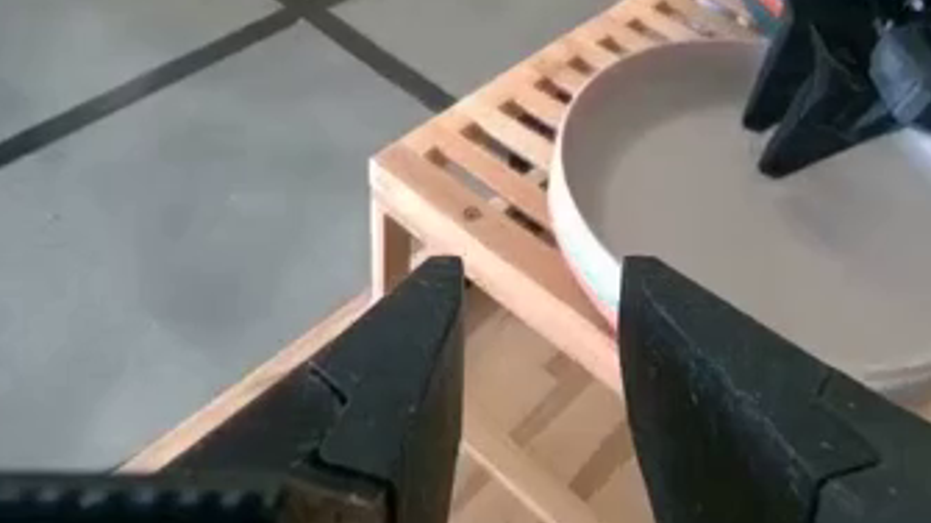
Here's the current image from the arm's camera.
**to reach the beige-grey plate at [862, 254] do the jaws go right? Reply YES or NO.**
YES

**What advance is still needed to bring the fingertips level with the beige-grey plate (m)? Leave out the unit.**
0.234

